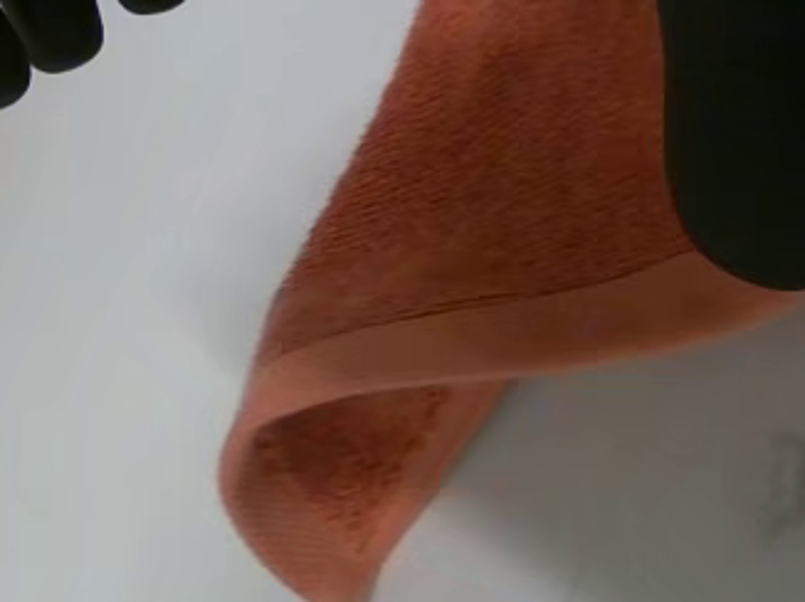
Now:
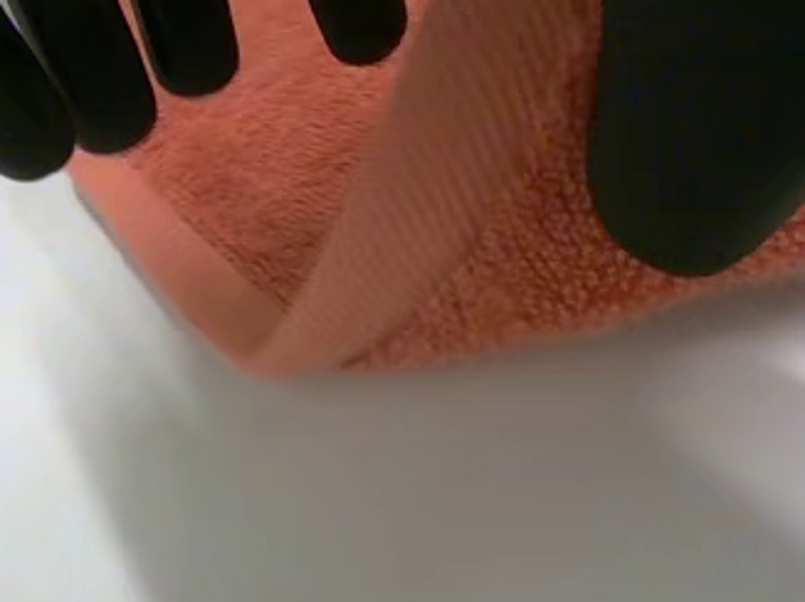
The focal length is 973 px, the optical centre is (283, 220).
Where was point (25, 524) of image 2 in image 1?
[154, 559]
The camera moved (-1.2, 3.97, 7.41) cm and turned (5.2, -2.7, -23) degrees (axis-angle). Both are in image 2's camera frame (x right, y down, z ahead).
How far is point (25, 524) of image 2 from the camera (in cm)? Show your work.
Same point in image 1: (154, 559)
Lens distortion: small
Corrected for the turn = (154, 559) rotated by (-5.2, 2.7, 23) degrees = (53, 584)
Shift in y = 584 - 524 = 60 px
Pixels from centre = 584 - 220 = 364 px
Depth = (focal length * move down - pixels from centre * move ahead) / shift = (973 * 3.97 - 364 * 7.41) / 60 = (3862.81 - 2697.24) / 60 = 1165.57 / 60 = 19.4 cm
